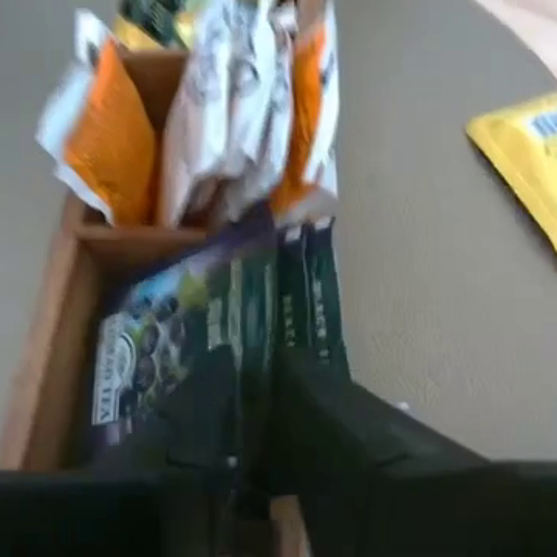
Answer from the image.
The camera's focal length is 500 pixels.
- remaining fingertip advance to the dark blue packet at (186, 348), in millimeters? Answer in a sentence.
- The forward offset of the dark blue packet at (186, 348) from the gripper's fingertips along the approach axis is 12 mm.
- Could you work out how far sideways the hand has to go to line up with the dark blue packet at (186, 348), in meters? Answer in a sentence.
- In the left-right direction, the dark blue packet at (186, 348) is displaced from the claw by 0.017 m to the left.
